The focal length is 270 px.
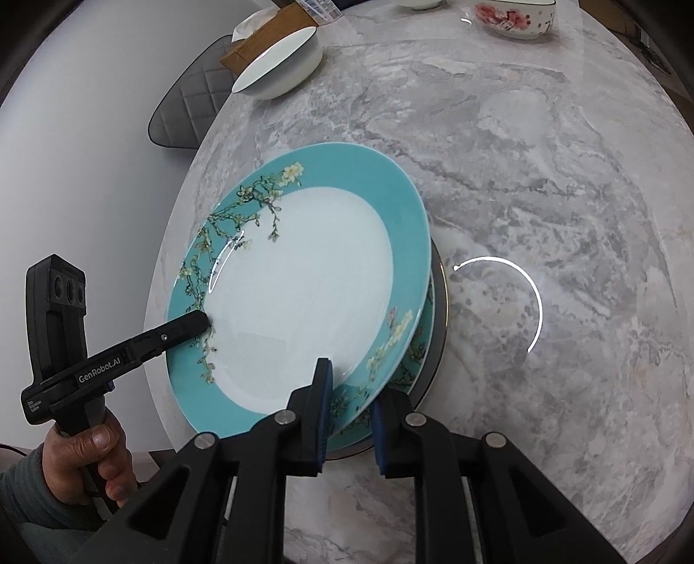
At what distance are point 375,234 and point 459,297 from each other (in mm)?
59

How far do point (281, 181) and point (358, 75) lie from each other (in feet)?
0.631

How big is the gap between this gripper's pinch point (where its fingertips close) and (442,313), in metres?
0.059

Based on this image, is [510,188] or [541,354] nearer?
[541,354]

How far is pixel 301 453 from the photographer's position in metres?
0.068

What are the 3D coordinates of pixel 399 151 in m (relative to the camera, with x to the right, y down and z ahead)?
(0.039, -0.115, 0.180)

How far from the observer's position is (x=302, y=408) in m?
0.087

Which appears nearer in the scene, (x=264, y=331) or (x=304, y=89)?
(x=264, y=331)

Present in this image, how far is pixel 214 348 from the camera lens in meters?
0.205

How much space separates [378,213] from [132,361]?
215 millimetres

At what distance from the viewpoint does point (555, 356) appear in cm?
10.7

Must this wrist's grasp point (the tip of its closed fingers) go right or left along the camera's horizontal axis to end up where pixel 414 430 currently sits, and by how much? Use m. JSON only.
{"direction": "right", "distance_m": 0.019}

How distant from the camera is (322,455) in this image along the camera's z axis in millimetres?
71

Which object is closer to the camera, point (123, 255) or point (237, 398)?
point (237, 398)

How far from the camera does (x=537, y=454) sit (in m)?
0.099

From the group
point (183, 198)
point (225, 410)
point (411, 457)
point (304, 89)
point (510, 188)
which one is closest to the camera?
point (411, 457)

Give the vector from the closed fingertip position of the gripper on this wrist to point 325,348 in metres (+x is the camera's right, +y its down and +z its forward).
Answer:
(-0.015, -0.007, 0.029)

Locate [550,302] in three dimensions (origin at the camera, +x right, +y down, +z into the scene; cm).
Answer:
(10.9, 0.1, 11.4)

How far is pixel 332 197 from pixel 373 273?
5.9 centimetres

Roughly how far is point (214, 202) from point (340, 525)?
1.260 ft

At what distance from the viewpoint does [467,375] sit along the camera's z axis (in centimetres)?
13.1

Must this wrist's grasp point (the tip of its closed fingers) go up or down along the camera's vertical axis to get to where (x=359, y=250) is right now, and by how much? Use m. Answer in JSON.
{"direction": "up", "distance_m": 0.066}

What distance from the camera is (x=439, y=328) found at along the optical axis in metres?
0.139

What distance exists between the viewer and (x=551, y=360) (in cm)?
10.8

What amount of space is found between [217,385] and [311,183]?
0.167m

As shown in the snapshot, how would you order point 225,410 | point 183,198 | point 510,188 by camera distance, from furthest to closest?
point 183,198
point 225,410
point 510,188

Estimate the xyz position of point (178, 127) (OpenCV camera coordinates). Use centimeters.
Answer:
(-54.5, -55.5, 59.0)
